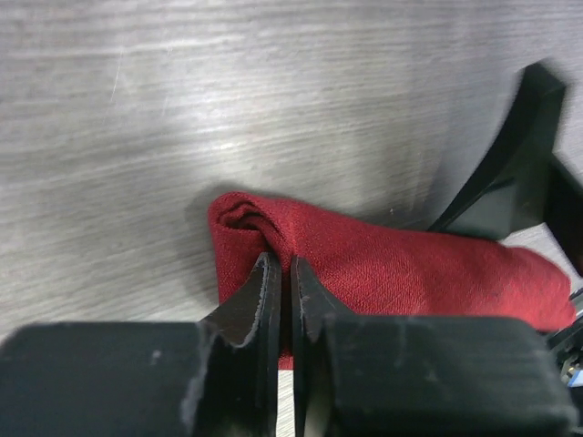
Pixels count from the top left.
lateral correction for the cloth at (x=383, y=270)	Right.
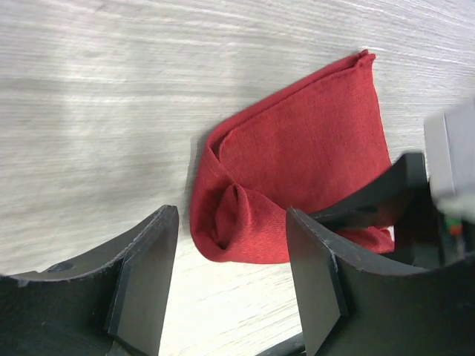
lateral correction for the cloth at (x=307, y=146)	Right.
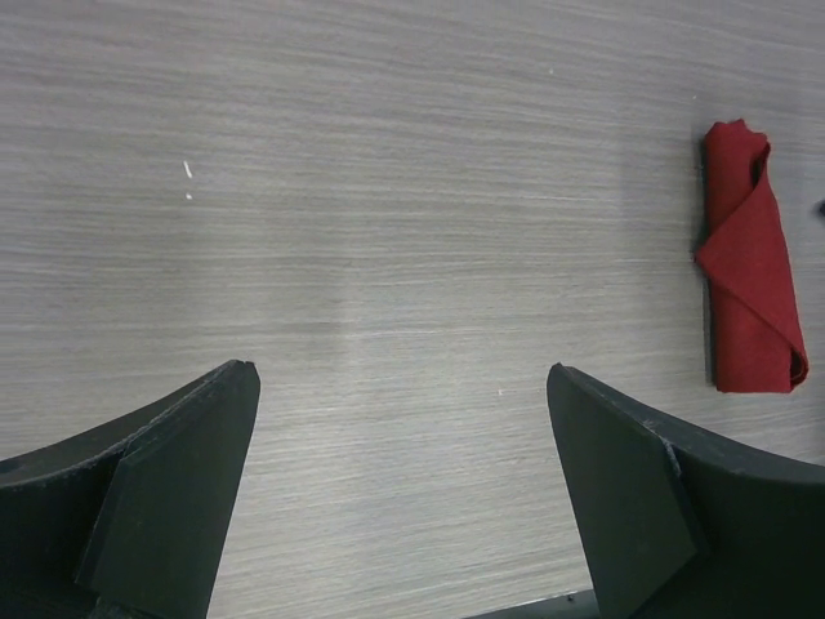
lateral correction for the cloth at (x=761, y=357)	Right.
